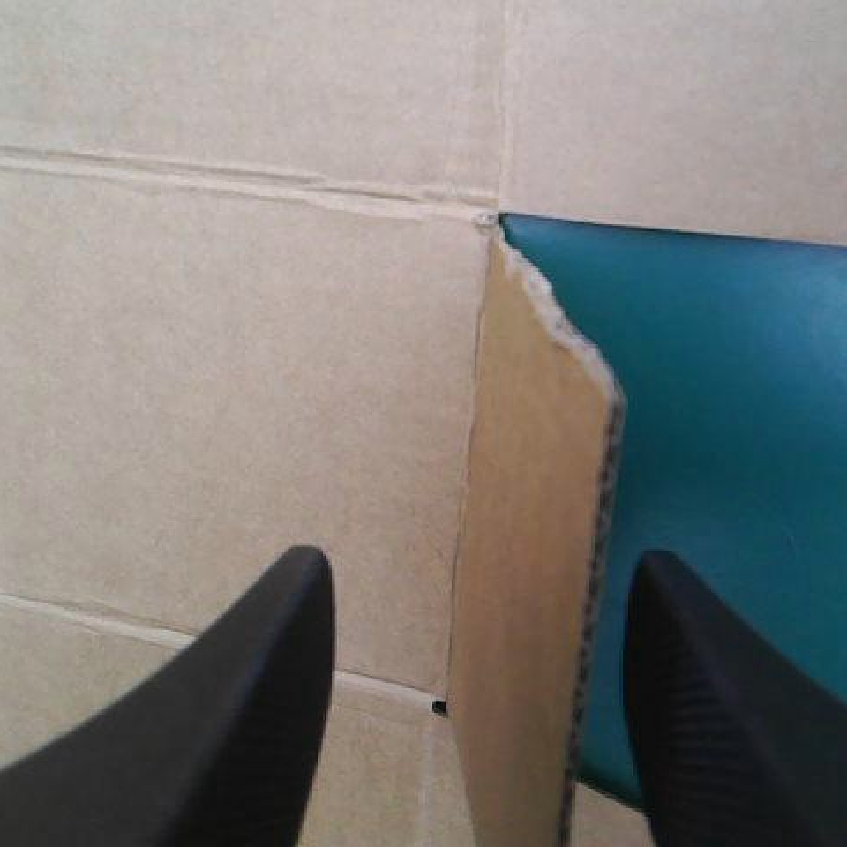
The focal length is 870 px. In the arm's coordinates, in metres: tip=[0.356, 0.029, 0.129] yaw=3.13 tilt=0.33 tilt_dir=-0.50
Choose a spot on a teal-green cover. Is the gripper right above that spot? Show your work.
Teal-green cover: at (830, 449)
Where the gripper would land: (549, 498)
Gap right in the picture ≈ 0.049 m
Gap up in the picture ≈ 0.016 m
Picture right, in the arm's axes = (cos(yaw), sin(yaw)) = (cos(3.13), sin(3.13)) = (-1.000, 0.012)
Picture up, in the arm's axes = (-sin(yaw), cos(yaw)) = (-0.012, -1.000)
Move = gap right * picture right + gap up * picture up = 0.049 * (-1.000, 0.012) + 0.016 * (-0.012, -1.000) = (-0.049, -0.015) m
New position = tip + move = (0.356, 0.029) + (-0.049, -0.015) = (0.307, 0.014) m
Distance to move = sqrt((-0.049)^2 + (-0.015)^2) = 0.051 m
Lined up (within 0.02 m)? 0.051 >= 0.02, so no
